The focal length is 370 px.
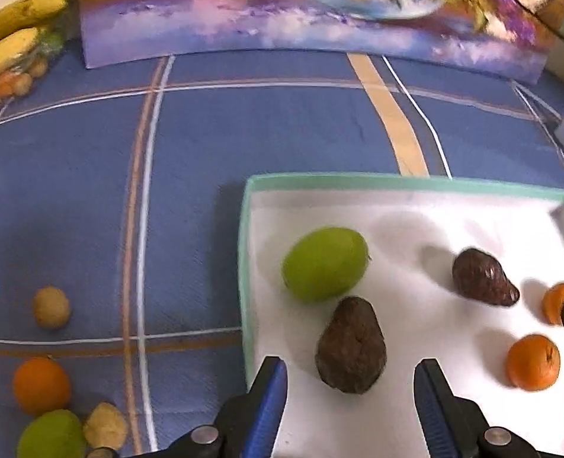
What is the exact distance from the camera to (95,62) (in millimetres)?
332

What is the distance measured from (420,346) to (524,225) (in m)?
0.158

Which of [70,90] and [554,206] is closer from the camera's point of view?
[554,206]

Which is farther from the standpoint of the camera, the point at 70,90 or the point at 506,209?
the point at 70,90

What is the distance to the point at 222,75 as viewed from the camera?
328 millimetres

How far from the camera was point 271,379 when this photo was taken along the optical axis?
101 mm

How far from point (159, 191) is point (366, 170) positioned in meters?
0.153

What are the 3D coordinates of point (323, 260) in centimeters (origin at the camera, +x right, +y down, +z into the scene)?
(2.2, 1.7, 19.1)

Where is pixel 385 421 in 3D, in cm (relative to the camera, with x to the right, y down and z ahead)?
(5.5, 10.6, 17.4)

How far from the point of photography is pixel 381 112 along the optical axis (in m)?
0.309

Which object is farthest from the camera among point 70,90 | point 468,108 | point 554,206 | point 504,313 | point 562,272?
point 468,108

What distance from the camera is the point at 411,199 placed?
25.1cm

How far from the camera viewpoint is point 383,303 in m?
0.214

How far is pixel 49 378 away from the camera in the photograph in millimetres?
153

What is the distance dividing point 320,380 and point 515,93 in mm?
442

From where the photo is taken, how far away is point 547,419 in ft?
0.563

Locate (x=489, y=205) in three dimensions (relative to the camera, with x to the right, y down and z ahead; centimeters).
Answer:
(16.7, -2.3, 26.1)

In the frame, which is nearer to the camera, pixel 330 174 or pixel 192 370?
pixel 192 370

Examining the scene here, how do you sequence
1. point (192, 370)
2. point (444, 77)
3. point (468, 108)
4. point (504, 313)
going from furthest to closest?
point (444, 77)
point (468, 108)
point (504, 313)
point (192, 370)

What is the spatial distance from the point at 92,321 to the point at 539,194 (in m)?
0.351

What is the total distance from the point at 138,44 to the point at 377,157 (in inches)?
10.86

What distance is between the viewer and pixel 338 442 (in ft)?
0.550

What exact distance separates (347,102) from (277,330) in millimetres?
215
